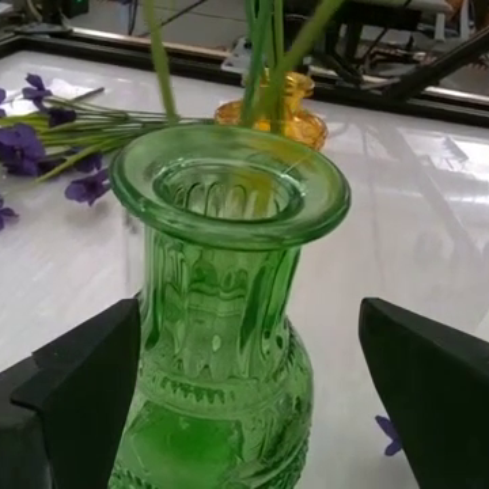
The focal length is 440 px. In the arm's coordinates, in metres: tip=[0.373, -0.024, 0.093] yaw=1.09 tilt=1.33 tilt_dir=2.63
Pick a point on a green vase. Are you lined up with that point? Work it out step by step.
Green vase: pixel (234, 194)
Where the gripper would land if it went straight down: below the image
Error right in the image ~ -0.007 m
Error up in the image ~ 0.016 m
Image right, in the arm's axes = (cos(yaw), sin(yaw)) = (cos(1.09), sin(1.09)) = (0.462, 0.887)
Image up, in the arm's axes = (-sin(yaw), cos(yaw)) = (-0.887, 0.462)
Move = error right * image right + error up * image up = -0.007 * (0.462, 0.887) + 0.016 * (-0.887, 0.462) = (-0.017, 0.001) m
Goal = tip + move = (0.373, -0.024) + (-0.017, 0.001) = (0.356, -0.023) m
Distance to move = sqrt((-0.017)**2 + 0.001**2) = 0.017 m
Lined up (within 0.02 m)? 0.017 < 0.02, so yes
